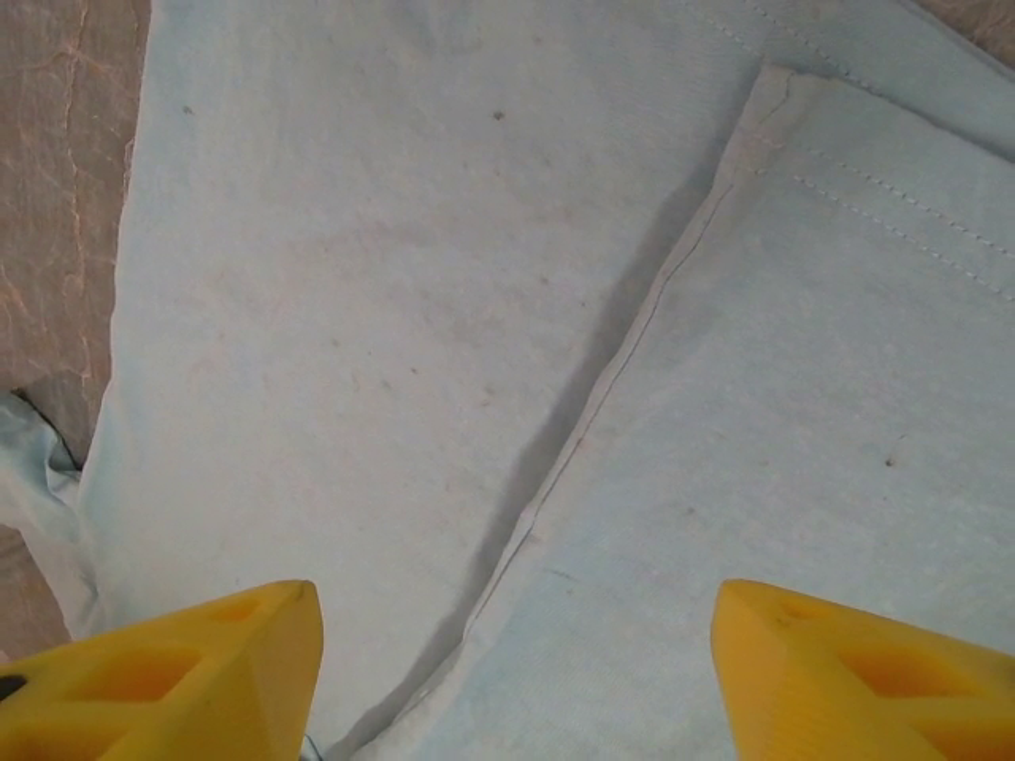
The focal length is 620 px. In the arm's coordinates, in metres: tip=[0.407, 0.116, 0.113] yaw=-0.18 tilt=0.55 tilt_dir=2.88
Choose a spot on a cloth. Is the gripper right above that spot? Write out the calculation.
Cloth: at (406, 213)
Spot straight below the gripper: (697, 387)
Error right in the picture ≈ -0.094 m
Error up in the picture ≈ 0.039 m
Picture right, in the arm's axes = (cos(yaw), sin(yaw)) = (cos(-0.18), sin(-0.18)) = (0.984, -0.179)
Picture up, in the arm's axes = (-sin(yaw), cos(yaw)) = (0.179, 0.984)
Move = error right × picture right + error up × picture up = -0.094 × (0.984, -0.179) + 0.039 × (0.179, 0.984) = (-0.086, 0.055) m
New position = tip + move = (0.407, 0.116) + (-0.086, 0.055) = (0.321, 0.171) m
Length of the move = √((-0.086)² + 0.055²) = 0.102 m
Lined up (within 0.02 m)? 0.102 ≥ 0.02, so no
